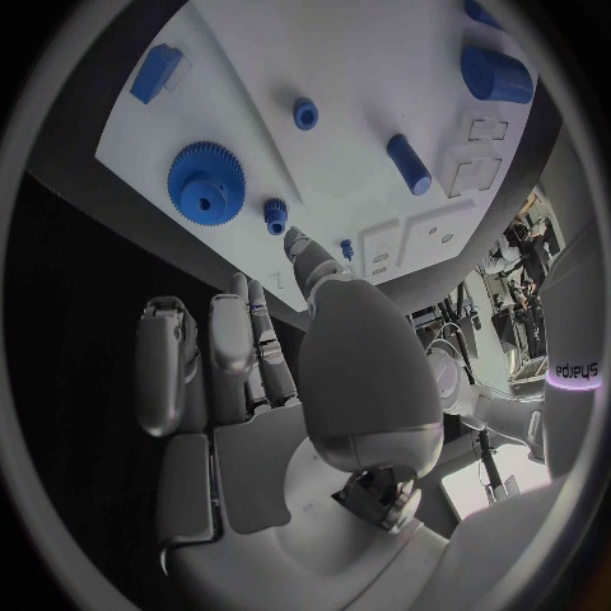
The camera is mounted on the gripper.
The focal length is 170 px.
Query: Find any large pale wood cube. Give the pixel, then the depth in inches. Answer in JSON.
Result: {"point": null, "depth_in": null}
Query: What's the camera depth reading for point (246, 192) (inches)? Answer in JSON.
Result: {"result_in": 5.1}
